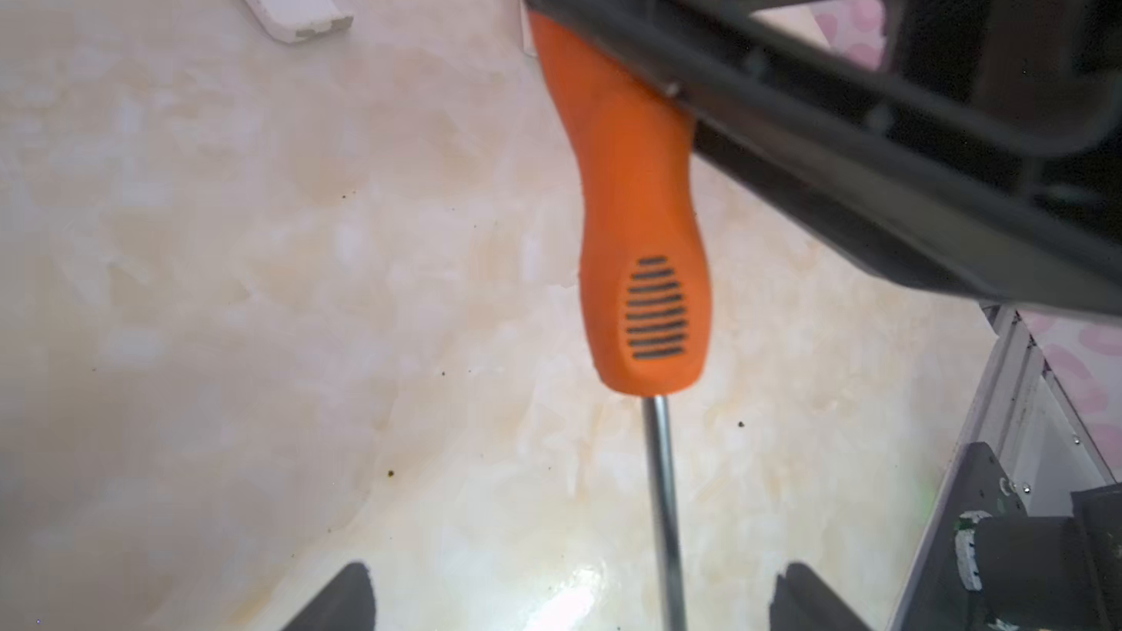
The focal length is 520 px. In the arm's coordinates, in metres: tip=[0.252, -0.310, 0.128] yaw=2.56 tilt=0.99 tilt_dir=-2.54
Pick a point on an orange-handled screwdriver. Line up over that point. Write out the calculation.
Orange-handled screwdriver: at (645, 268)
Spot straight below the gripper: (400, 572)
Error right in the picture ≈ -0.007 m, after correcting for the viewing angle (in raw pixels, the point is right of the landing spot)
Error up in the picture ≈ 0.045 m
Picture right, in the arm's axes = (cos(yaw), sin(yaw)) = (cos(2.56), sin(2.56)) = (-0.836, 0.549)
Picture up, in the arm's axes = (-sin(yaw), cos(yaw)) = (-0.549, -0.836)
Move = error right × picture right + error up × picture up = -0.007 × (-0.836, 0.549) + 0.045 × (-0.549, -0.836) = (-0.019, -0.041) m
Goal = tip + move = (0.252, -0.310) + (-0.019, -0.041) = (0.233, -0.351) m
Length of the move = √((-0.019)² + (-0.041)²) = 0.045 m
Lined up before the move (within 0.02 m)? 0.045 ≥ 0.02, so no
